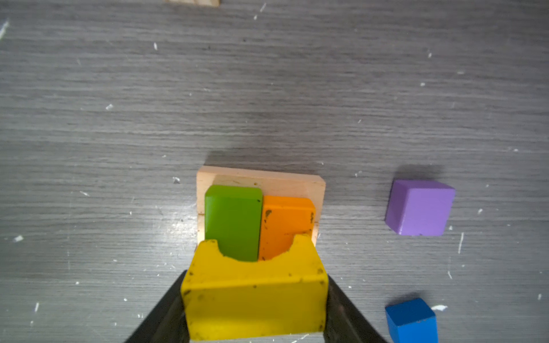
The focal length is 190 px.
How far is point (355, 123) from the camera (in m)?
0.117
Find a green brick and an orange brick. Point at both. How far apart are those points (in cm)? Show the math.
Green brick: pixel (233, 221), depth: about 10.1 cm
Orange brick: pixel (287, 222), depth: about 10.2 cm
Offset in the image plane: about 2.8 cm
Depth offset = 10.2 - 10.1 = 0.1 cm
Distance = sqrt(offset in the image plane^2 + depth offset^2) = sqrt(2.8^2 + 0.1^2) = 2.8 cm
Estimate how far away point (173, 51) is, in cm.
10.5
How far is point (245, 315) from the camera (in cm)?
7.5
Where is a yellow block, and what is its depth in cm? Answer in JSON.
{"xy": [255, 309], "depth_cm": 7.5}
